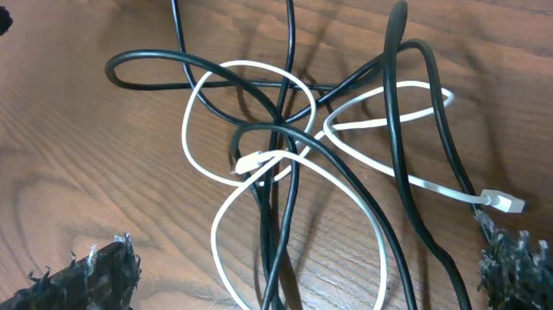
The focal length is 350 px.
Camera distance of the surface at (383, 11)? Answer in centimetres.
Its depth is about 23.5 centimetres.

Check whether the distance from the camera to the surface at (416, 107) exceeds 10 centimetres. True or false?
True

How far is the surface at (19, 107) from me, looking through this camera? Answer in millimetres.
The depth is 421 millimetres.

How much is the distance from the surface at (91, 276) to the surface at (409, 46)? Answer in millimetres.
They're about 199 millimetres apart.

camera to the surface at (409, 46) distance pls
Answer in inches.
8.2 inches, roughly.

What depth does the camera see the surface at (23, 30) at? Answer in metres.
I'd say 0.487 metres.

